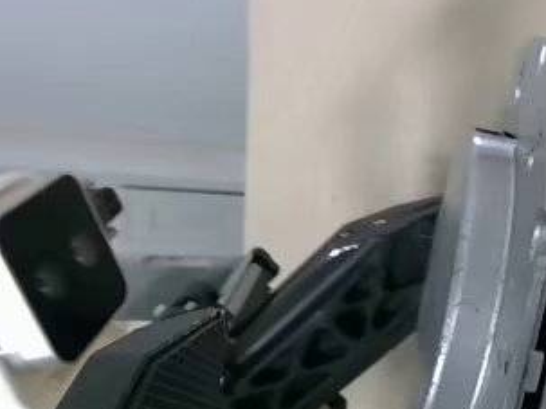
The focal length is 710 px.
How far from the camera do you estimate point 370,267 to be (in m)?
0.154

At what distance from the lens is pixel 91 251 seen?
0.189 m

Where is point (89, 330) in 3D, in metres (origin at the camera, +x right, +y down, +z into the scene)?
(-0.044, 0.031, 0.178)

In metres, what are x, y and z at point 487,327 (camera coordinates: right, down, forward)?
(0.028, 0.016, 0.091)

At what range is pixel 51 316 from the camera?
0.170m

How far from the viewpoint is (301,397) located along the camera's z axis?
170 millimetres

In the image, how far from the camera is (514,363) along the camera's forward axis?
0.088 metres

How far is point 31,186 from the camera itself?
0.182 m

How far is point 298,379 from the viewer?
0.167m

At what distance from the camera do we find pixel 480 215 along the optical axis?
93 millimetres

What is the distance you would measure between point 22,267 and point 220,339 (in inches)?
3.24

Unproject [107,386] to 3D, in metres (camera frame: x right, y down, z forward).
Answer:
(-0.017, 0.019, 0.075)

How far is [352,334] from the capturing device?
16.1 centimetres
